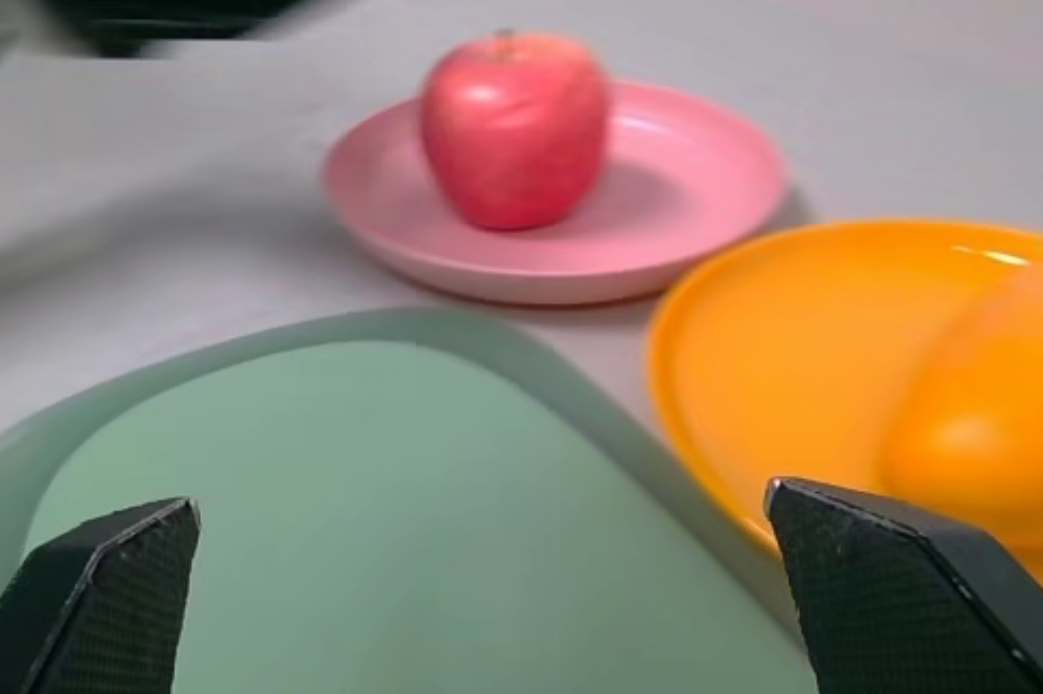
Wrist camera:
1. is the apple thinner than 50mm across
Nope.
